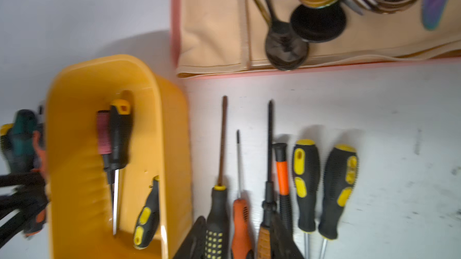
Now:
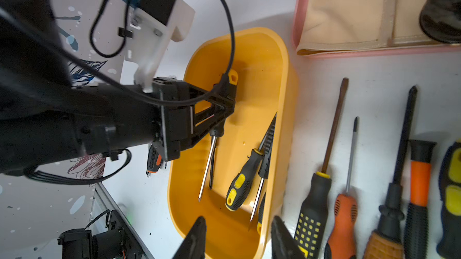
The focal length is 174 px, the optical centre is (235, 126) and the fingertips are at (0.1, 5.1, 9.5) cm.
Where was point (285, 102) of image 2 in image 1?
[164, 128]
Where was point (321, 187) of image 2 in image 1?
[218, 200]
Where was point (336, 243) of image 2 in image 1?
[236, 245]
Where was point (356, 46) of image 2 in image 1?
[225, 69]
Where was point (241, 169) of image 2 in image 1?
[145, 202]
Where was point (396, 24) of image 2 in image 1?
[251, 49]
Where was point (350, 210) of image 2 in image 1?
[243, 213]
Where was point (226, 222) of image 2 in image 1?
out of view
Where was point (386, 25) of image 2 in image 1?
[244, 50]
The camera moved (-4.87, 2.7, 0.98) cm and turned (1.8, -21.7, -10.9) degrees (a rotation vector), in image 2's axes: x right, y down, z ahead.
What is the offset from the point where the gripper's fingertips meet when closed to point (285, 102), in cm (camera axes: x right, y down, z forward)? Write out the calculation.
In image 1: (164, 128)
Lens distortion: small
Without the rotation = (164, 128) rotated by (-1.8, 21.7, 10.9) degrees = (233, 127)
Parallax in x = 233 − 285 = -52 px
Pixels from centre = 233 − 235 = -2 px
Depth = (focal length × move right − pixels from centre × move ahead) ÷ parallax = (174 × (-4.87) − (-2) × 0.98) ÷ (-52) = (-847.38 − (-1.96)) ÷ (-52) = -845.42 ÷ (-52) = 16.3 cm
Right of the camera ≈ 4.7 cm
Down from the camera ≈ -2.0 cm
From the fingertips = (right, down, depth) − fingertips = (4.7, -2.0, 16.3) − (0.1, 5.1, 9.5) = (4.6, -7.1, 6.8) cm
Between the fingers? no
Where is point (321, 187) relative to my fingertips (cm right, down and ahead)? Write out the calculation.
In image 1: (218, 200)
Lens distortion: small
Without the rotation = (218, 200) rotated by (-1.8, 21.7, 10.9) degrees = (270, 210)
Parallax in x = 270 − 321 = -51 px
Pixels from centre = 270 − 235 = 35 px
Depth = (focal length × move right − pixels from centre × move ahead) ÷ parallax = (174 × (-4.87) − 35 × 0.98) ÷ (-51) = (-847.38 − 34.3) ÷ (-51) = -881.68 ÷ (-51) = 17.3 cm
Right of the camera ≈ 8.6 cm
Down from the camera ≈ 5.7 cm
From the fingertips = (right, down, depth) − fingertips = (8.6, 5.7, 17.3) − (0.1, 5.1, 9.5) = (8.5, 0.6, 7.8) cm
Between the fingers? no
